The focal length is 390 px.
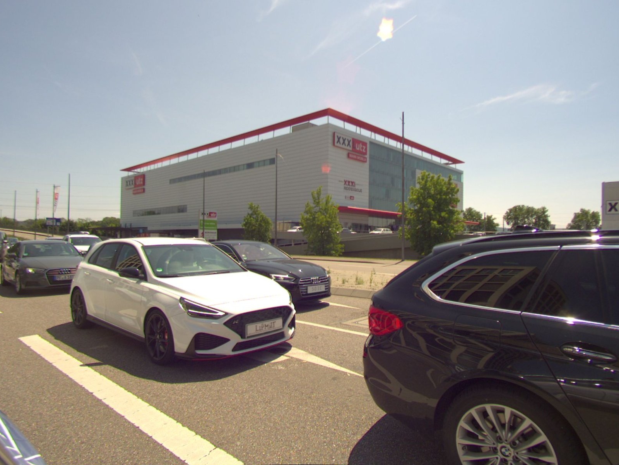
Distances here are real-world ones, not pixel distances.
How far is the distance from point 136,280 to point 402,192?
2768cm

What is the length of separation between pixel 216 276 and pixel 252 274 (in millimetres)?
636

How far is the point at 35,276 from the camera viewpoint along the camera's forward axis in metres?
9.69

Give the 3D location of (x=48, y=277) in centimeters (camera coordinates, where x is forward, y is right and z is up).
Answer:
(980, -665, -112)

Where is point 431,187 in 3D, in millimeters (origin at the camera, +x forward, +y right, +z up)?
(34228, 10859, 3861)

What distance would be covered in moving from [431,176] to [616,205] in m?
13.8

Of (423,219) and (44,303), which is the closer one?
(44,303)

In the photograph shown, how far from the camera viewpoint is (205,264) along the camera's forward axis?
21.8ft

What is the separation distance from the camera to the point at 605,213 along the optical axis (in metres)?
30.3

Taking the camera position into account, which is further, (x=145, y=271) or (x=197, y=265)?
(x=197, y=265)

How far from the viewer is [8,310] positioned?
792cm

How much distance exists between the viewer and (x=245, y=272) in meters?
5.52

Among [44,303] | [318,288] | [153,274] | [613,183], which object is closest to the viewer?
[153,274]

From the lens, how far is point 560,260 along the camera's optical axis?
2.05 metres

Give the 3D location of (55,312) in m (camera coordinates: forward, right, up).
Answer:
(7.61, -5.02, -1.53)

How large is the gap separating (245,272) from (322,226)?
3663cm

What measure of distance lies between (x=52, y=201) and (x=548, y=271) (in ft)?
289

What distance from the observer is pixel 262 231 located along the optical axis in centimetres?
5115

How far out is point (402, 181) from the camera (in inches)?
1205

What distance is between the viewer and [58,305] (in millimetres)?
8414

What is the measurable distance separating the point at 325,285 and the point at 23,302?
6.94 meters

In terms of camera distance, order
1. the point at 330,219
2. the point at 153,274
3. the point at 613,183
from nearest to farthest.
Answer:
the point at 153,274
the point at 613,183
the point at 330,219

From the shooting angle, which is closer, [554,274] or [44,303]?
[554,274]
